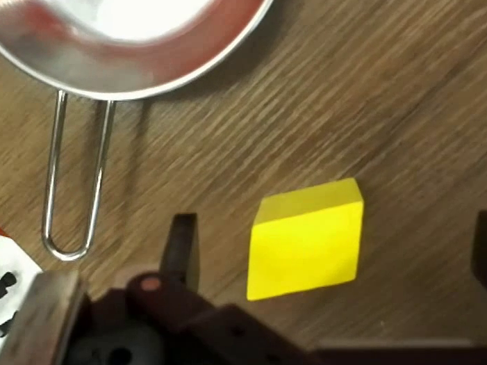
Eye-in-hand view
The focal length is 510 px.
* **sensor-to-yellow block distance (millimeters):** 183
* **the yellow block grip opening (millimeters):** 41
